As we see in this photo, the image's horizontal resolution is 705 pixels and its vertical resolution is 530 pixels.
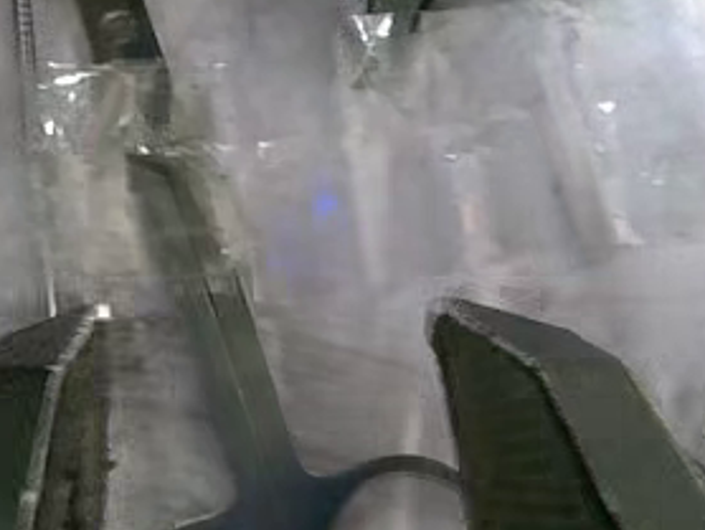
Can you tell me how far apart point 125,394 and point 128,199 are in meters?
0.02

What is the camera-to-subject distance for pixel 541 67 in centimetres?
13.1

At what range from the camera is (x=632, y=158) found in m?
0.13

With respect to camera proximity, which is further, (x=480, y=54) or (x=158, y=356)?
(x=480, y=54)

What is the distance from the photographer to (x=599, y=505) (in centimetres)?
6.8

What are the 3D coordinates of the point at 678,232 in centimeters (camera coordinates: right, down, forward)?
(3.8, -0.4, 12.4)

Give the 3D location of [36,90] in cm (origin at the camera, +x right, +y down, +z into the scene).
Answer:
(-4.0, -2.2, 12.0)

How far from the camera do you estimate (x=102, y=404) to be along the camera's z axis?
0.325ft

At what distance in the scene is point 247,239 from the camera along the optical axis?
117mm

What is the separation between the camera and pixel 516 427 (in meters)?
0.08

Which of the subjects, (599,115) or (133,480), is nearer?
(133,480)

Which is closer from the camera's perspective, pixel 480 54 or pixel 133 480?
pixel 133 480

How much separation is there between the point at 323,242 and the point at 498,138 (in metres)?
0.03

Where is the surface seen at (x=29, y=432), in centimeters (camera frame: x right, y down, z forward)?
(-2.4, 1.2, 7.0)

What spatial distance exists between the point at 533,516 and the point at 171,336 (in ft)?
0.16

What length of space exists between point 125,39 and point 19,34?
14 mm

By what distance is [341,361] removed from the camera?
4.44 inches

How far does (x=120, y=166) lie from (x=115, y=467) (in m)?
0.04

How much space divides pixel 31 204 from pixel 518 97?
62 mm

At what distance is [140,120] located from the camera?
0.394 feet

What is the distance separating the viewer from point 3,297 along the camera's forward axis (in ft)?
0.36
